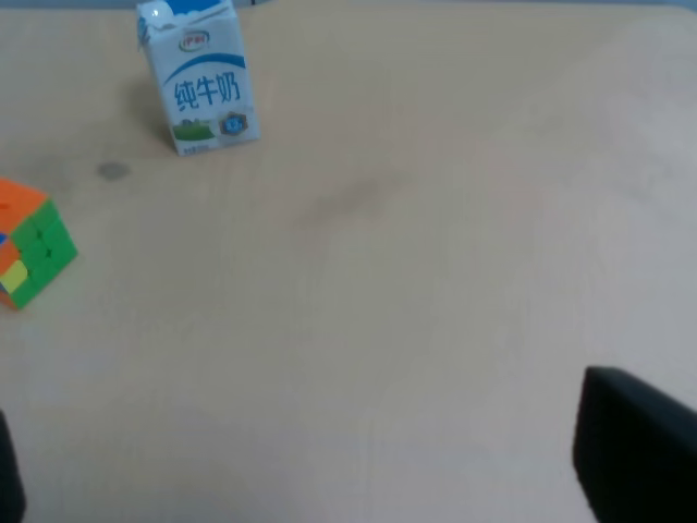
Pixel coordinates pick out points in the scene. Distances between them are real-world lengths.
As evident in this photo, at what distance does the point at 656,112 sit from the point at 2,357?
507mm

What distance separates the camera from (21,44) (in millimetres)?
584

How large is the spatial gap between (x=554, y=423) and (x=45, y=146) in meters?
0.415

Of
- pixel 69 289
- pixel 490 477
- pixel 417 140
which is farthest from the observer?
pixel 417 140

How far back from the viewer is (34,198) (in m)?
0.412

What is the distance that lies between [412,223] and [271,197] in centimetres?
10.4

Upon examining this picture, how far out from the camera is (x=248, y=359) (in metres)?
0.411

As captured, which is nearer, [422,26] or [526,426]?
[526,426]

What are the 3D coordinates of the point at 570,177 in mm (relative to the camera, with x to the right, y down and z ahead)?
(160, -73, 500)

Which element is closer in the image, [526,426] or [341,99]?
[526,426]

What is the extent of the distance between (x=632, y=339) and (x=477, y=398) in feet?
0.356

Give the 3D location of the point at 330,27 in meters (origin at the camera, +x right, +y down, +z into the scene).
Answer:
(-0.022, -0.222, 0.602)

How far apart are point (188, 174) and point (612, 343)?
0.317 m

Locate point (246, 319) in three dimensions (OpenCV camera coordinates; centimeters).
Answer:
(-6.9, 2.8, 42.7)

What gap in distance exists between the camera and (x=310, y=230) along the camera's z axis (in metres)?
0.469

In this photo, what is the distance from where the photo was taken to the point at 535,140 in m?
0.522

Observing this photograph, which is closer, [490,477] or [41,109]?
[490,477]

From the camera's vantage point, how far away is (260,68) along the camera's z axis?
56.9 centimetres

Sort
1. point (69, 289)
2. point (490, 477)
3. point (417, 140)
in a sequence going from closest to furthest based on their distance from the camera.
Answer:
point (490, 477), point (69, 289), point (417, 140)

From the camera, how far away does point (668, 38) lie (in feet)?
1.957

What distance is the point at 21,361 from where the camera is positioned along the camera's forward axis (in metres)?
0.409

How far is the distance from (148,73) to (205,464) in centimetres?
34.4

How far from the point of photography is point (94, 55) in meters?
0.576
